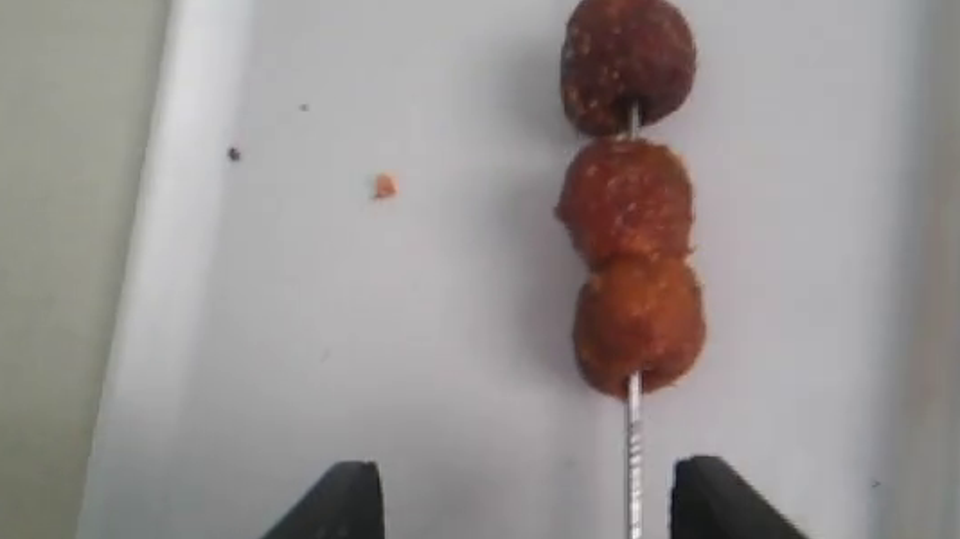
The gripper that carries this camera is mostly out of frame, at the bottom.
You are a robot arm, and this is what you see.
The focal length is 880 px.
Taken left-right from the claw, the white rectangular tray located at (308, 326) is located 2 in left.
